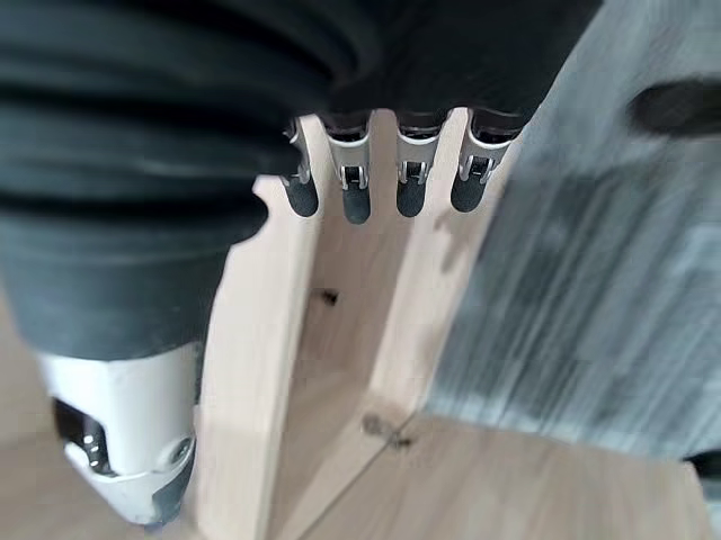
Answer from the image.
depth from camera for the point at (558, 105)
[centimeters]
Roughly 52.0 centimeters

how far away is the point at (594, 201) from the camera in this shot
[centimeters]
Roughly 52.1 centimeters

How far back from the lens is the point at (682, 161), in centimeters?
Roughly 46.1 centimeters

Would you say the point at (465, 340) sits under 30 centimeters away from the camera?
No

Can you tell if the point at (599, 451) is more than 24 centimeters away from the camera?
Yes

